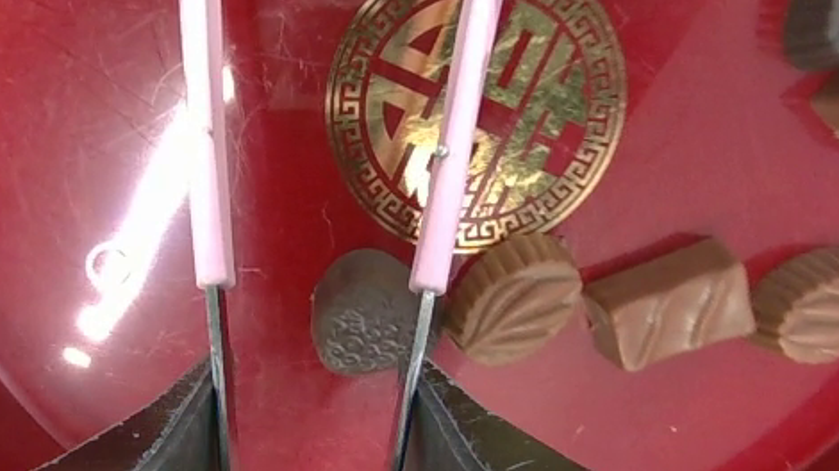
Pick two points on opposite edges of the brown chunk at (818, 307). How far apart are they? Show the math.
Physical size ≈ 2.8 cm
Endpoints: (818, 250), (818, 363)
Size in the image = 363 - 250 = 113 px
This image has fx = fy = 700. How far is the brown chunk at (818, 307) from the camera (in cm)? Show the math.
Distance = focal length × physical size / size in the image = 700 × 2.8 / 113 = 17.3 cm
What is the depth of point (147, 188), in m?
0.169
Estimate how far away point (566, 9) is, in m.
0.156
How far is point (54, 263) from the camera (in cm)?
17.5
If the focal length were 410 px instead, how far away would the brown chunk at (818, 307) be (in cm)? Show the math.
Distance = focal length × physical size / size in the image = 410 × 2.8 / 113 = 10.2 cm
